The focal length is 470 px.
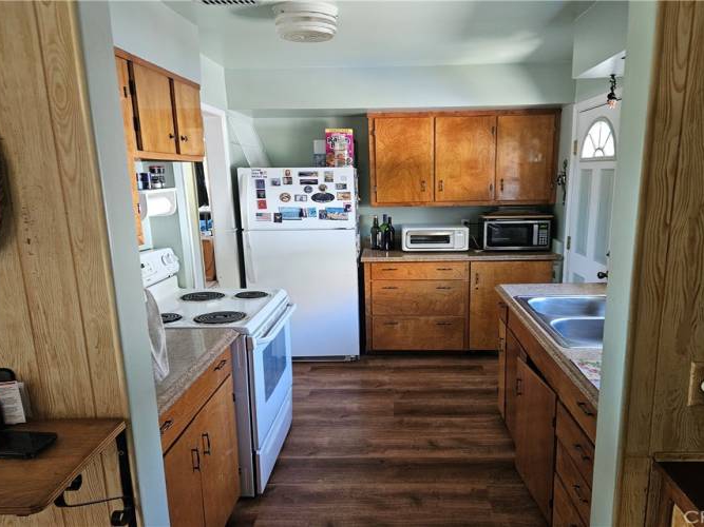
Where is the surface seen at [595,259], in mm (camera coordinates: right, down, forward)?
(1688, -26, 3129)

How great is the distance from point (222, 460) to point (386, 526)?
80cm

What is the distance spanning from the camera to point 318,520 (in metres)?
2.17

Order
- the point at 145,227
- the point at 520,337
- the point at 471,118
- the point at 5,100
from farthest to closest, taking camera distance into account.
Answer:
the point at 471,118
the point at 145,227
the point at 520,337
the point at 5,100

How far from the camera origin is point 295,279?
382 cm

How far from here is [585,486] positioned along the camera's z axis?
1496 mm

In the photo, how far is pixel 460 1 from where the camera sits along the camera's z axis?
220 centimetres

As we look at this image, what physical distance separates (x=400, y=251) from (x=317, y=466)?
208cm

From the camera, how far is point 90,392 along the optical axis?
111cm

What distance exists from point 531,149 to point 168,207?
2819 millimetres

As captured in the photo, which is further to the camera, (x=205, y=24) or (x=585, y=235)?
(x=585, y=235)

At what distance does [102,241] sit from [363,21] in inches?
79.3

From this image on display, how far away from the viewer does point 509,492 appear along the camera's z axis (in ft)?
7.44

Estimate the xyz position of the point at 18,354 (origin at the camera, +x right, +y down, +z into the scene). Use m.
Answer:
(-0.76, 0.21, 1.10)

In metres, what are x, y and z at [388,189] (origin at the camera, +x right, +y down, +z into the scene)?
(0.32, -0.64, 3.96)

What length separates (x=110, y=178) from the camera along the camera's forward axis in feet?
3.42

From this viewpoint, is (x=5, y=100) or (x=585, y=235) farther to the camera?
(x=585, y=235)

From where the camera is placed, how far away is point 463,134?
12.5 ft

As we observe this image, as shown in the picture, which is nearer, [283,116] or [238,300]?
[238,300]

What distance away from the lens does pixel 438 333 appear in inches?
156

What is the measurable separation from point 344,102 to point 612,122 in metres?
1.91

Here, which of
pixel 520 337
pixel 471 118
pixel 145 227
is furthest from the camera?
pixel 471 118

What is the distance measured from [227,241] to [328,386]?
1.44m
